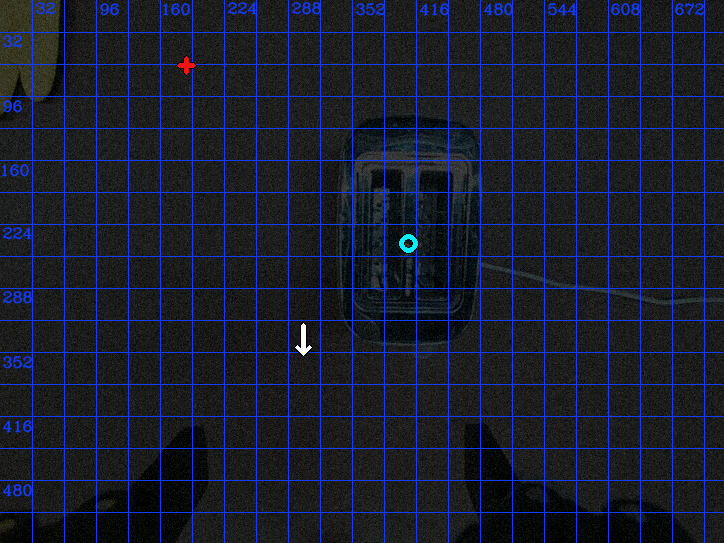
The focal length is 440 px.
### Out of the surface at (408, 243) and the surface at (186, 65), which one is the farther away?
surface at (186, 65)

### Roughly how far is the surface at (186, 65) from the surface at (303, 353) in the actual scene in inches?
17.6

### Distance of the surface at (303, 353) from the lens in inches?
26.3

